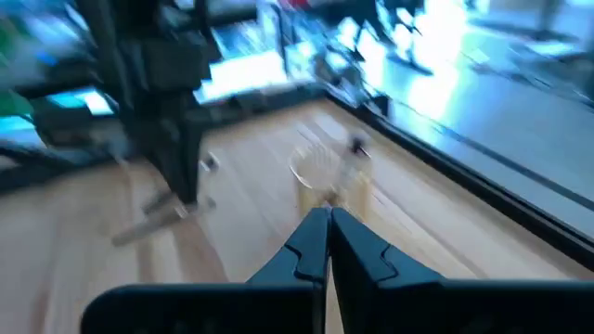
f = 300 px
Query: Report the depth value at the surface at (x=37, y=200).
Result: I'd estimate 0.452 metres.
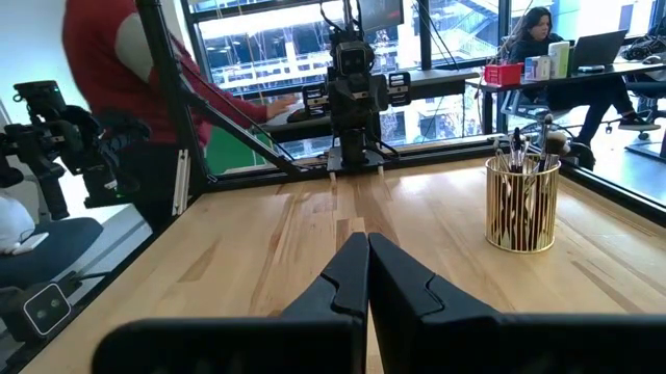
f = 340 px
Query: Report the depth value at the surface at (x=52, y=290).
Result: I'd estimate 0.385 metres.
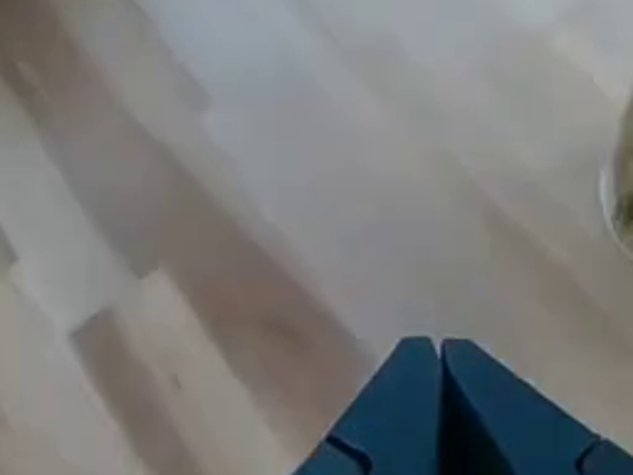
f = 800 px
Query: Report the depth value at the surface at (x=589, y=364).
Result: I'd estimate 0.266 metres.
